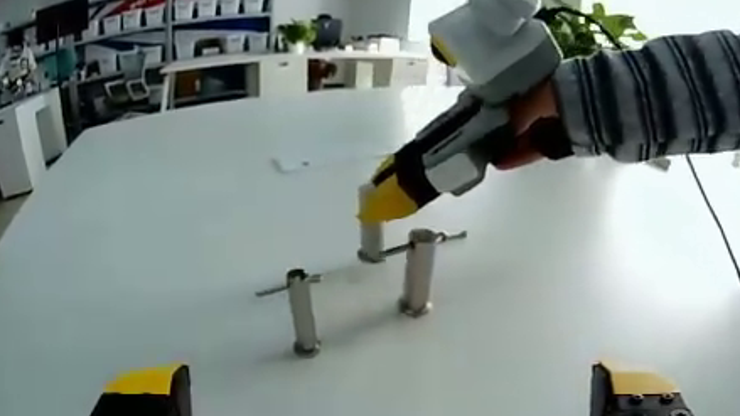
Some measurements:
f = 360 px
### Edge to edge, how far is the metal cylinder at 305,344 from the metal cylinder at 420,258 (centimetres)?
approx. 6.8 cm

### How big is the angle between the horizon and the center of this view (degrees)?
approx. 28°

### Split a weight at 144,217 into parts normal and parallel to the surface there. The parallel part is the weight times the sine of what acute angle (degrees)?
approx. 0°

